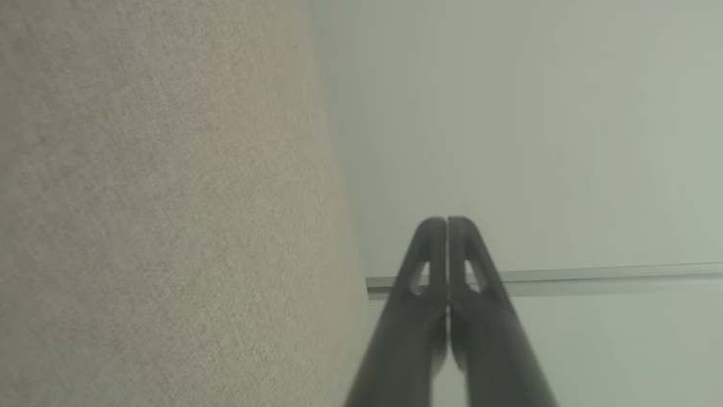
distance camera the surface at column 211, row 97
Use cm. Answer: ~24.4 centimetres.
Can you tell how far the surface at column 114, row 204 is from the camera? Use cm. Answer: ~18.9 centimetres.
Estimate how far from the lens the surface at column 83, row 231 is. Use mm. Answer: ~178 millimetres.
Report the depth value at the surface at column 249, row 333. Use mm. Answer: ~279 millimetres.
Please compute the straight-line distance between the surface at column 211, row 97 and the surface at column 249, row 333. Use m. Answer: ~0.127 metres.
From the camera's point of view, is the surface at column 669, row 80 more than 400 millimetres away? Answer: Yes.
